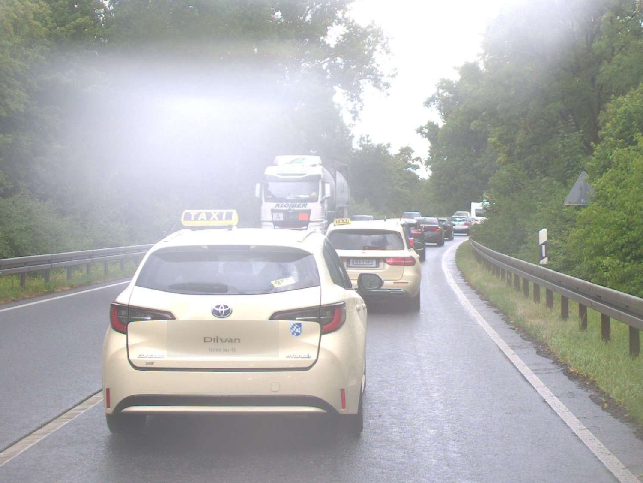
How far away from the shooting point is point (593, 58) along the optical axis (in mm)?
54676

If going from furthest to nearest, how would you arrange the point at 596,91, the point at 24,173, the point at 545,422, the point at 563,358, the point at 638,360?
the point at 596,91 > the point at 24,173 > the point at 563,358 > the point at 638,360 > the point at 545,422

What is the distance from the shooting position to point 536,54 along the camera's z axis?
54.3 m

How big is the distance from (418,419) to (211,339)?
8.38ft

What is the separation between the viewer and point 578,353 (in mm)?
15355

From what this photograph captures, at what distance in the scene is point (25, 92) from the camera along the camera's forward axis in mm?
38788

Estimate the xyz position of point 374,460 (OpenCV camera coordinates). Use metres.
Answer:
(0.34, 1.38, 9.33)

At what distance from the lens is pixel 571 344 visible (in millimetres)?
16351

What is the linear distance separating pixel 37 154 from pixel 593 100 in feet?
70.6

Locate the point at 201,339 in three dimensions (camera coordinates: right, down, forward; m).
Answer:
(-0.74, 0.60, 9.09)

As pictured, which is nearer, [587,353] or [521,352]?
[587,353]

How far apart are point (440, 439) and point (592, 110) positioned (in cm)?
4764

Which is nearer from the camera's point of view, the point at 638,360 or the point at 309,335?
the point at 309,335

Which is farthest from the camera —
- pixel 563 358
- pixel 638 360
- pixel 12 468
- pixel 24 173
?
pixel 24 173

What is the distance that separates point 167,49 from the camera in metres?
55.1

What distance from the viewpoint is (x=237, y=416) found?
360 inches

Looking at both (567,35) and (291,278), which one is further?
(567,35)

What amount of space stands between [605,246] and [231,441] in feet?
61.0

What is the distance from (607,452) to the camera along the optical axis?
9.60m

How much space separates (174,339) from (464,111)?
45.7 metres

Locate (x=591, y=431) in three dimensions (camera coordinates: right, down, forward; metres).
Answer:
(1.96, 1.36, 10.59)

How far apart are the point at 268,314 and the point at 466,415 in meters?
2.95

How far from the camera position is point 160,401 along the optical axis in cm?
907
